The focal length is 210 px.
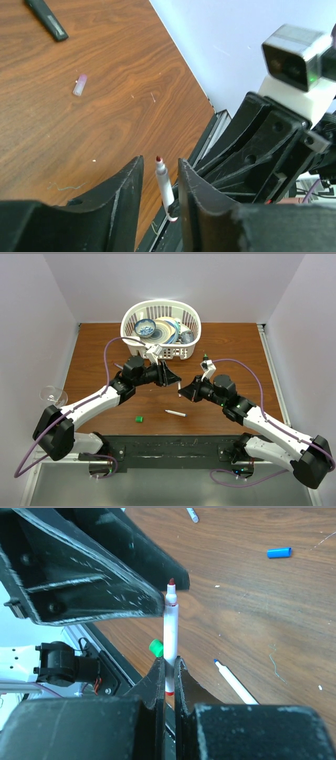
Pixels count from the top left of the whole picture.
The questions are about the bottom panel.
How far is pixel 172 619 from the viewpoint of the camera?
11.3cm

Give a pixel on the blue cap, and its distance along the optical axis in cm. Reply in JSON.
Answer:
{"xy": [278, 552], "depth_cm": 29.5}

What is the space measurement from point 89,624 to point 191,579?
1.231 ft

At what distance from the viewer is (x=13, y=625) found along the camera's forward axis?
633 mm

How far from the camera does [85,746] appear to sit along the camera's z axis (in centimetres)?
3.0

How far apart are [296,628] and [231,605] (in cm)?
10.2

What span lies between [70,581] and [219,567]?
0.302m

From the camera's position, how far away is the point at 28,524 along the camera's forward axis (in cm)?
10.7

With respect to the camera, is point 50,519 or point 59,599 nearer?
point 50,519

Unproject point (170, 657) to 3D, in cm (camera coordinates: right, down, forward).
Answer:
(-0.1, 1.2, 12.6)

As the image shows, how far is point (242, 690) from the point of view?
0.960 ft

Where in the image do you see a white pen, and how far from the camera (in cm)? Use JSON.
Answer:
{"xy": [170, 623], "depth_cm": 11.3}

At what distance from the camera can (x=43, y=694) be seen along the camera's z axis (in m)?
0.730

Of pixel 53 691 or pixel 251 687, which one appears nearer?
pixel 251 687

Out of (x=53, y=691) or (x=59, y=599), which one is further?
(x=53, y=691)

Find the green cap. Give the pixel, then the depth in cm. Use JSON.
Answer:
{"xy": [156, 648], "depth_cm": 40.3}

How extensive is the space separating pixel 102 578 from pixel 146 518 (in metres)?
0.522

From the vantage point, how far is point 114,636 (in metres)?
0.527

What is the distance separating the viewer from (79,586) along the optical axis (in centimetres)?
12.2

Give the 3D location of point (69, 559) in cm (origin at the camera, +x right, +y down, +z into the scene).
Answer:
(-5.6, -4.2, 11.2)
